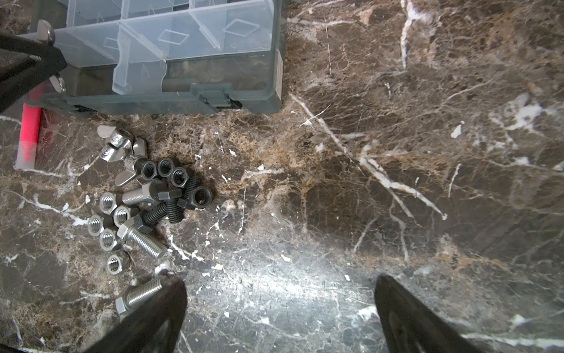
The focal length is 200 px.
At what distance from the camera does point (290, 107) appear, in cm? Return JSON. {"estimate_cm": 20}
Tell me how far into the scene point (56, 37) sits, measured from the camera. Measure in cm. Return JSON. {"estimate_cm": 21}
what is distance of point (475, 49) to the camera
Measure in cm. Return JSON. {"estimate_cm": 17}
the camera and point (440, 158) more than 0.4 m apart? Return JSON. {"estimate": false}
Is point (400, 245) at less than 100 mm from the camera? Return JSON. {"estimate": false}
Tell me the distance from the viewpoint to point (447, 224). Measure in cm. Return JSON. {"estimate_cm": 16}
